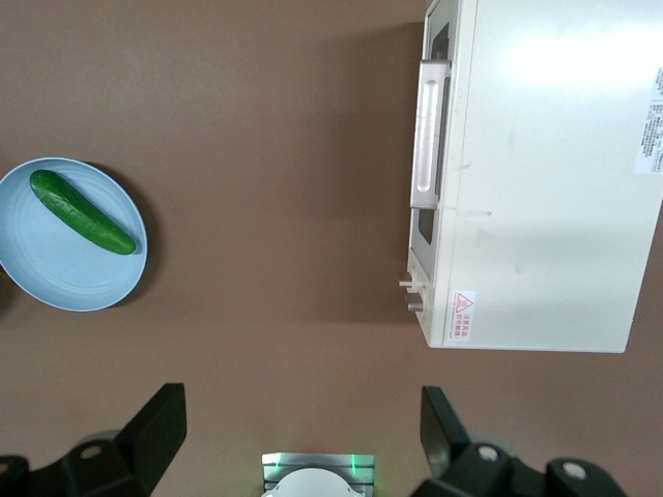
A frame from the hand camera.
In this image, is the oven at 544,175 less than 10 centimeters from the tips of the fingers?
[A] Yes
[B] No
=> B
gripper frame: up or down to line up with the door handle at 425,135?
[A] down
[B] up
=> B
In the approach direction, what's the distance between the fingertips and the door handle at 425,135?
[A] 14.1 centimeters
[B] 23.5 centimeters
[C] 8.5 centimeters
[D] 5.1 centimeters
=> B
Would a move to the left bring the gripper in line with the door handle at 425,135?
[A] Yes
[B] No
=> B
